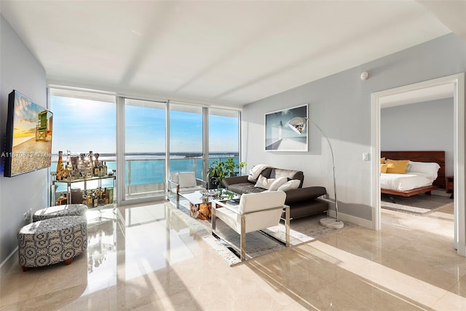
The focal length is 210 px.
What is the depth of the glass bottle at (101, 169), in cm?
393.9
